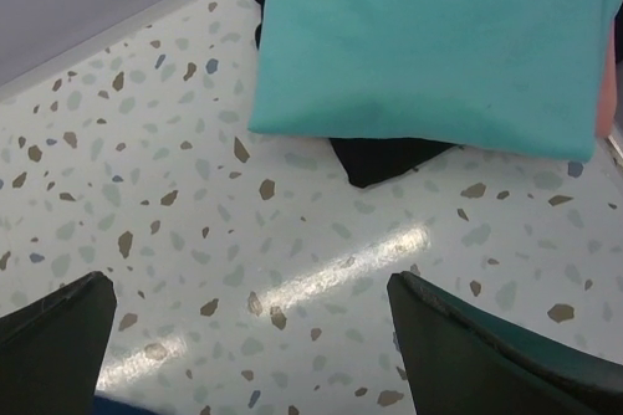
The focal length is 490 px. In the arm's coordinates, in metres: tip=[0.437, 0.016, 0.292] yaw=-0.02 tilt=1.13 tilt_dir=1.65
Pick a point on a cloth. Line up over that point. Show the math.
Cloth: at (458, 30)
Where the gripper would land: (319, 324)
Offset right in the picture: about 0.109 m
Offset up in the picture: about 0.196 m
Picture right, in the arm's axes = (cos(yaw), sin(yaw)) = (cos(-0.02), sin(-0.02)) = (1.000, -0.020)
Picture up, in the arm's axes = (-sin(yaw), cos(yaw)) = (0.020, 1.000)
Move = offset right * picture right + offset up * picture up = 0.109 * (1.000, -0.020) + 0.196 * (0.020, 1.000) = (0.113, 0.194) m
New position = tip + move = (0.437, 0.016) + (0.113, 0.194) = (0.550, 0.210) m
Length of the move = sqrt(0.113^2 + 0.194^2) = 0.225 m
Already lined up (within 0.02 m)? 0.225 >= 0.02, so no
